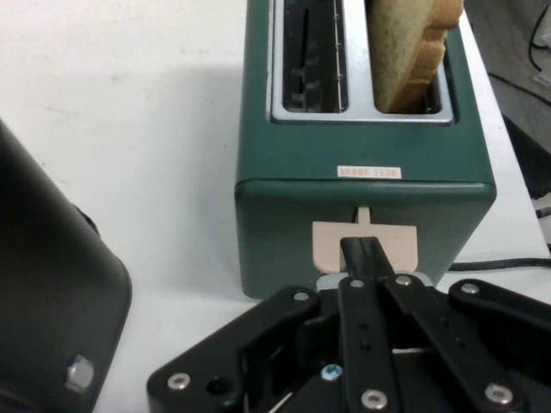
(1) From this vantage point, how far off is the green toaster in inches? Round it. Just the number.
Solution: 10
